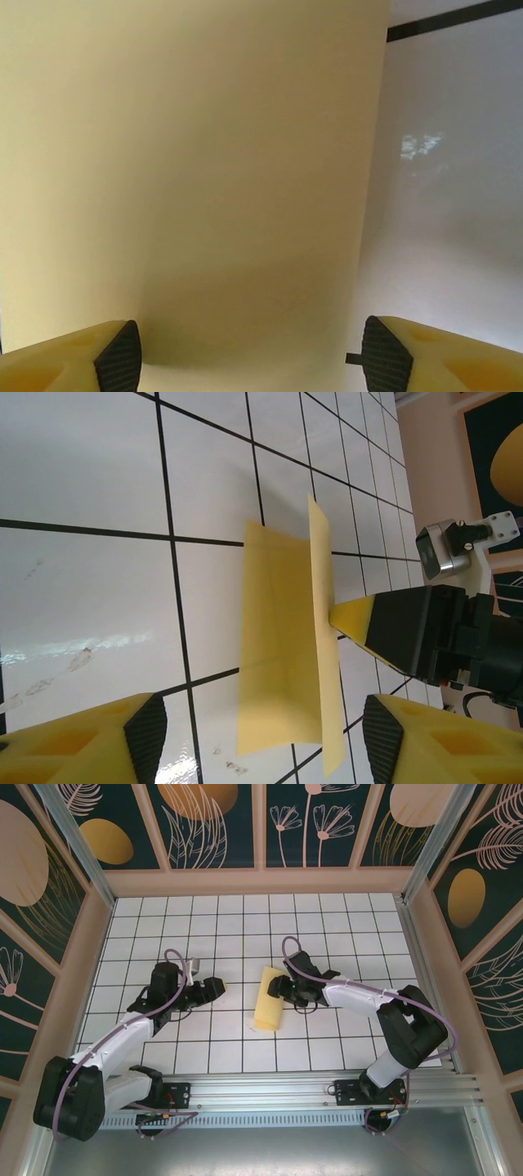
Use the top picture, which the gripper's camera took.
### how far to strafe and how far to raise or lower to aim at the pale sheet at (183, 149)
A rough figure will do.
1 centimetre to the left; 4 centimetres up

